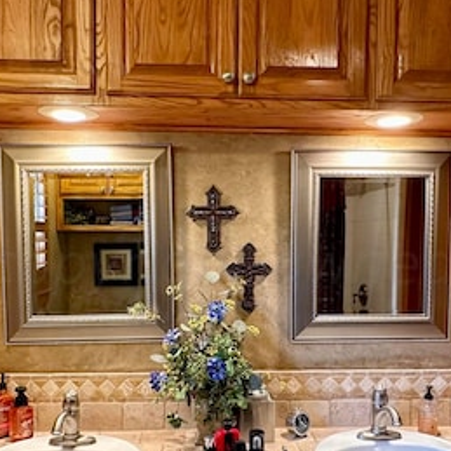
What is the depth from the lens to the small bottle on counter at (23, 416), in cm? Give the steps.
Edges: (22, 385), (22, 440)
Physical size across the view: about 18.5 cm
Apparent size = 440 - 385 = 55 px
Focal length: about 540 px
Depth = focal length * physical size / apparent size = 540 * 18.5 / 55 = 181.6 cm
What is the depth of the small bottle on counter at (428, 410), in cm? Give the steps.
Edges: (427, 384), (432, 435)
Physical size across the view: about 18.1 cm
Apparent size = sqrt((432 - 427)^2 + (435 - 384)^2) = 51 px
Depth = focal length * physical size / apparent size = 540 * 18.1 / 51 = 191.6 cm
